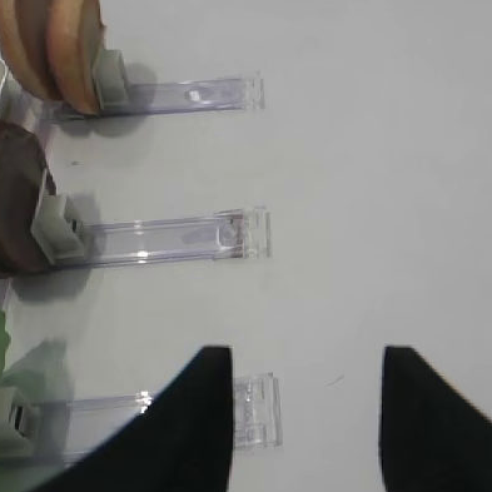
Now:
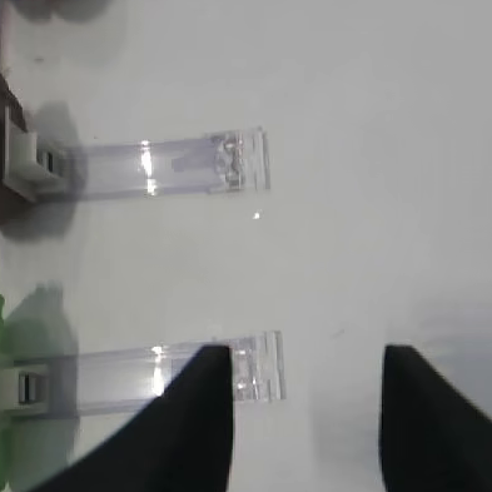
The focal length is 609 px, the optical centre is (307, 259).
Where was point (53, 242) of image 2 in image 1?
[64, 300]
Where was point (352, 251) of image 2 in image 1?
[348, 306]
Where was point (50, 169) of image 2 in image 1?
[73, 230]
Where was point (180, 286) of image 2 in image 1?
[182, 337]
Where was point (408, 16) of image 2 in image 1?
[391, 132]
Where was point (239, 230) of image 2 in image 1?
[241, 290]
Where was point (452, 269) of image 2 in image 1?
[445, 322]
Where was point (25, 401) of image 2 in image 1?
[15, 429]
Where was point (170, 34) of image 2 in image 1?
[190, 145]
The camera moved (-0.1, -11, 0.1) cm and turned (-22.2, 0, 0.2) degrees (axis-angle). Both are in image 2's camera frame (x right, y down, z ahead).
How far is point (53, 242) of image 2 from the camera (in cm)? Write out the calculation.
In image 1: (64, 300)
Lens distortion: small
Without the rotation = (64, 300) rotated by (22.2, 0, -0.2) degrees = (51, 58)
Parallax in y = 58 - 242 = -184 px
Pixels from centre = 58 - 259 = -201 px
Depth = (focal length * move down - pixels from centre * move ahead) / parallax = (609 * (-11) - (-201) * 0.1) / (-184) = (-6699 - (-20.1)) / (-184) = -6678.9 / (-184) = 36.3 cm
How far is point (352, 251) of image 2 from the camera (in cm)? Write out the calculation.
In image 1: (348, 306)
Lens distortion: small
Without the rotation = (348, 306) rotated by (22.2, 0, -0.2) degrees = (350, 63)
Parallax in y = 63 - 251 = -188 px
Pixels from centre = 63 - 259 = -196 px
Depth = (focal length * move down - pixels from centre * move ahead) / parallax = (609 * (-11) - (-196) * 0.1) / (-188) = (-6699 - (-19.6)) / (-188) = -6679.4 / (-188) = 35.5 cm
